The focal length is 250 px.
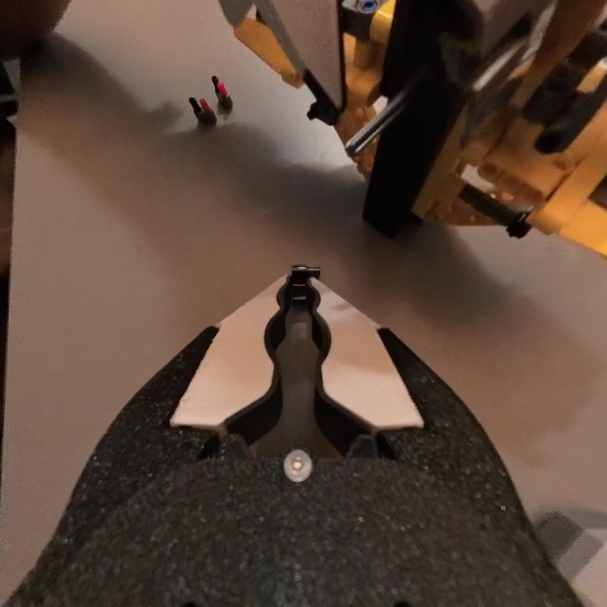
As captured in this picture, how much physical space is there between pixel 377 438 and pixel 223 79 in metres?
0.27

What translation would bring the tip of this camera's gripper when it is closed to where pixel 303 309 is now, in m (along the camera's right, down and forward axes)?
(0.000, 0.018, 0.004)

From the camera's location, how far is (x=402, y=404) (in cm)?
6.8

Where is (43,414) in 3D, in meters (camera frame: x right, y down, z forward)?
(-0.164, 0.070, 0.161)

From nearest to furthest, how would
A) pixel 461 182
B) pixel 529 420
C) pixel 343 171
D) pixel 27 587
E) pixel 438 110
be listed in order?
pixel 27 587
pixel 438 110
pixel 461 182
pixel 529 420
pixel 343 171

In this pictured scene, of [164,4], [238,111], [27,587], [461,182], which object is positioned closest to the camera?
[27,587]

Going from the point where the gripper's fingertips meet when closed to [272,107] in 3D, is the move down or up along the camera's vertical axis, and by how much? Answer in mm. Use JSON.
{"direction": "up", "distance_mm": 136}

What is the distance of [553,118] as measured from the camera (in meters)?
0.07

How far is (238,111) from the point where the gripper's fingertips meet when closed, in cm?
15.2

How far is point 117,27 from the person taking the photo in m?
0.24

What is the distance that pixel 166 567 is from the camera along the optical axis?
0.130 feet

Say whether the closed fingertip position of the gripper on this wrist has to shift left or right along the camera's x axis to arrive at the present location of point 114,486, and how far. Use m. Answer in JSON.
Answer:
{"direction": "left", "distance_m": 0.039}

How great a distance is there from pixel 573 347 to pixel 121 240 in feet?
0.94

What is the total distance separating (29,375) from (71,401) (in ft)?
0.13

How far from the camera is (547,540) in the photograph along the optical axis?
0.11 metres

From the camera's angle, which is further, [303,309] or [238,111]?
[238,111]

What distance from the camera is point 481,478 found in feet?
0.18

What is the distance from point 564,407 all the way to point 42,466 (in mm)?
294

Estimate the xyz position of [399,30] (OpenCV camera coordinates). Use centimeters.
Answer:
(2.9, -8.1, 7.5)

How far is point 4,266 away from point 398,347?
0.936ft

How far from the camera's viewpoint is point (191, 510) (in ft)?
0.15

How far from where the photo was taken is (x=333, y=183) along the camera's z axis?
175 mm

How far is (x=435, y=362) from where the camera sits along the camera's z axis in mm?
141

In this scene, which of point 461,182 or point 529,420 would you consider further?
point 529,420

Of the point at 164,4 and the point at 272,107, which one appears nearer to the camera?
the point at 272,107

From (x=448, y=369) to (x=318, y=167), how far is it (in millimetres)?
153

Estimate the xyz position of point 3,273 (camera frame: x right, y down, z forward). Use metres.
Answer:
(-0.228, -0.022, 0.193)
